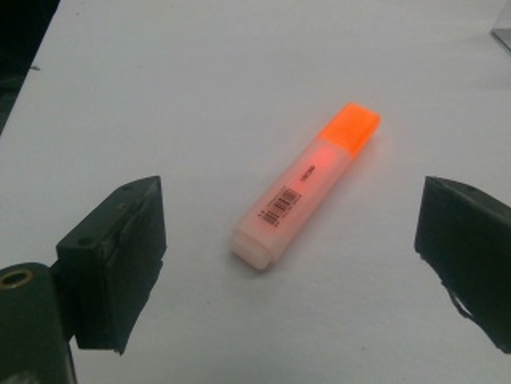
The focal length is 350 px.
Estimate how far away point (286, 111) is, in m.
0.234
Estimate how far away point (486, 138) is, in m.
0.223
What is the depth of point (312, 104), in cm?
23.8
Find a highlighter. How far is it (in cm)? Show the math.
Location: (305, 186)
Edges: (286, 169), (323, 198)
Size in pixels = √((323 − 286)² + (198 − 169)²) = 47 px
Real size ≈ 2.4 cm
Distance from the camera = focal length × real size / size in pixels = 350 × 2.4 / 47 = 17.9 cm
